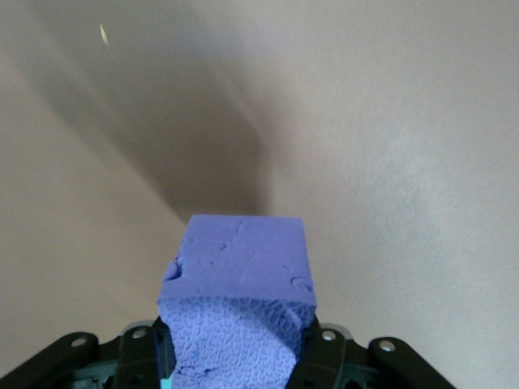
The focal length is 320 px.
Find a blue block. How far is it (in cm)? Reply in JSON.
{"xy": [237, 297], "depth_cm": 11.6}
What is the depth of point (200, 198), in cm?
22.3
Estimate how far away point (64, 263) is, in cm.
26.1
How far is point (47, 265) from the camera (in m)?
0.264
